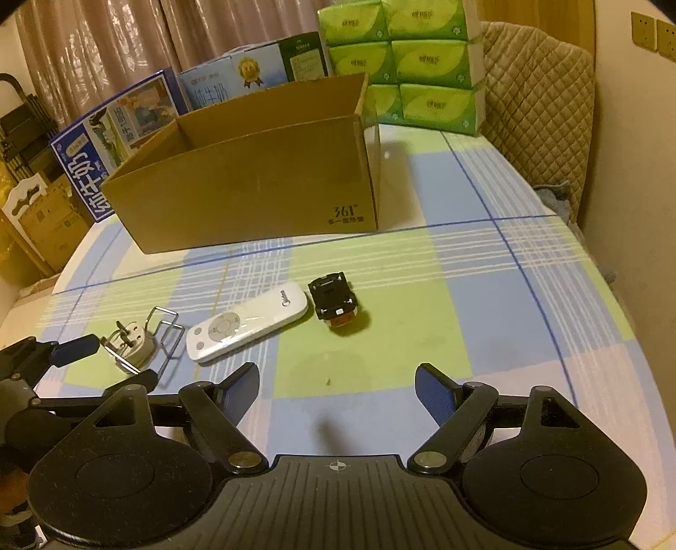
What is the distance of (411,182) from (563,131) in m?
0.527

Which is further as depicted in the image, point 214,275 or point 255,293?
point 214,275

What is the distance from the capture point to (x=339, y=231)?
329 millimetres

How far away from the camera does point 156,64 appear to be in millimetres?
1031

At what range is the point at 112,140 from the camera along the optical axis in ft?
1.395

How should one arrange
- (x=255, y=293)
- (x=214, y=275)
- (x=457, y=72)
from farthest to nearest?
(x=457, y=72)
(x=214, y=275)
(x=255, y=293)

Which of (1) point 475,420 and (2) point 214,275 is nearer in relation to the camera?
(1) point 475,420

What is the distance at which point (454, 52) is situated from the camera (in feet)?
1.111

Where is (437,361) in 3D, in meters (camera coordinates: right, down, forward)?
(0.072, 0.049, 0.216)

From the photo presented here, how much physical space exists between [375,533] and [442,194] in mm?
364

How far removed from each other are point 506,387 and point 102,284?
1.673 ft

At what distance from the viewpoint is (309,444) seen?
19.2 centimetres

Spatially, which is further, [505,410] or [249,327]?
[249,327]

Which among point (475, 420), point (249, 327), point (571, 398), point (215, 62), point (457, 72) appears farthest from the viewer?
point (215, 62)

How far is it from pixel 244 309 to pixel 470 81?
43.8 centimetres

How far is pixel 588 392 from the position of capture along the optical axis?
16.5cm

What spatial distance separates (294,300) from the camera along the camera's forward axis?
264 mm

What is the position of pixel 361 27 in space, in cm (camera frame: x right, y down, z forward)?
(3.8, -43.2, 38.1)

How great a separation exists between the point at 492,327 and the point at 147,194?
0.376 metres

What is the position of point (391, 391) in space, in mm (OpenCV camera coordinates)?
(37, 68, 208)

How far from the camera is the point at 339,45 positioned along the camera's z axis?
42.9 cm

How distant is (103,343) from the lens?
24.1cm

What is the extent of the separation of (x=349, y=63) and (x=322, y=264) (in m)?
0.402
